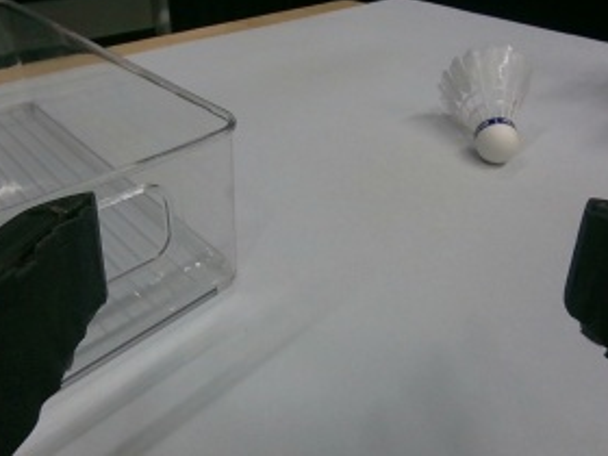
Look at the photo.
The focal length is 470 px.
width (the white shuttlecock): 51 mm.
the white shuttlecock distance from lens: 322 mm.
